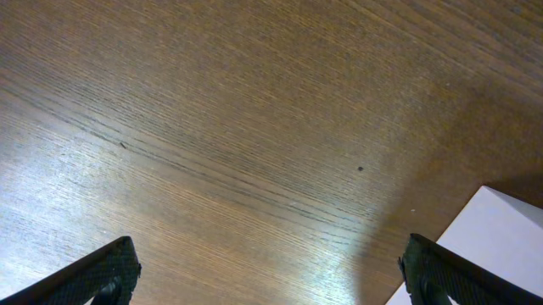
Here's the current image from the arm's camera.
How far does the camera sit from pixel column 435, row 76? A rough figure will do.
roughly 19 cm
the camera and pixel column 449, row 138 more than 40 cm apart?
nope
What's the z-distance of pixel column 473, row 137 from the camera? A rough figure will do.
roughly 20 cm
